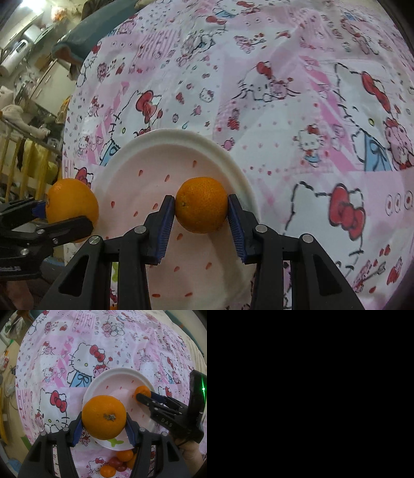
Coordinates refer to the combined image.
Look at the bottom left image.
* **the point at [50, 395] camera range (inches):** 5.6
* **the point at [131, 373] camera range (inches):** 7.7
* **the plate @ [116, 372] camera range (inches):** 7.3
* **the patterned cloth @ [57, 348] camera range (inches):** 6.7
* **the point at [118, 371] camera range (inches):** 7.3
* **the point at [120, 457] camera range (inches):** 5.7
